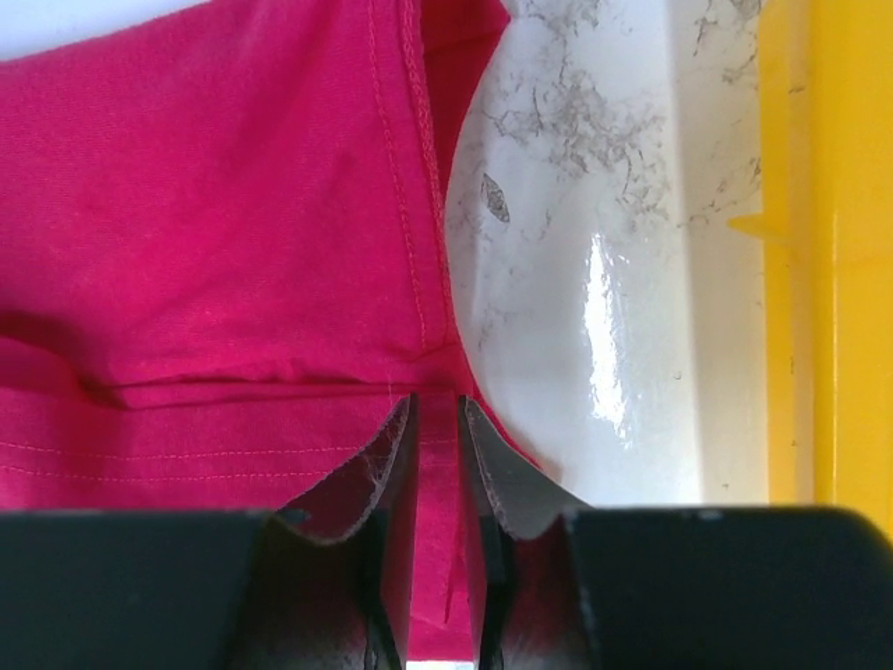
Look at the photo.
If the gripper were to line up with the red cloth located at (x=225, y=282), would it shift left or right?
Easy: left.

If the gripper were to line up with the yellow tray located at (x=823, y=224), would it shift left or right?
Easy: right.

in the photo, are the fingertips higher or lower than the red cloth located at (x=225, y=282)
The fingertips are lower in the photo.

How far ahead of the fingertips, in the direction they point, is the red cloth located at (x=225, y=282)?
Around 0.030 m forward.

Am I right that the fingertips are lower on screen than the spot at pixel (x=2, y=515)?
No.

